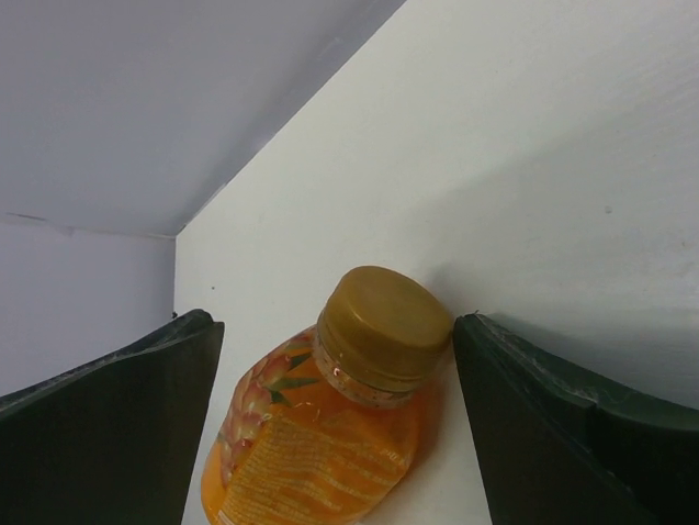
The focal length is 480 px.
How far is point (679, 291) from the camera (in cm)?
9.8
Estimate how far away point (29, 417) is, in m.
0.07
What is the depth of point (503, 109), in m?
0.14
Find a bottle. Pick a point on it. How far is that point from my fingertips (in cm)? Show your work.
Where the fingertips would meet: pixel (336, 319), depth: about 14.9 cm
Bottle: pixel (328, 412), depth: about 13.6 cm
Forward = object depth - fingertip depth = 13.6 - 14.9 = -1.3 cm
Right of the fingertips: about -0.2 cm
Down from the fingertips: about 2.5 cm
Distance = sqrt(forward^2 + right^2 + down^2) = sqrt((-1.3)^2 + (-0.2)^2 + 2.5^2) = 2.8 cm
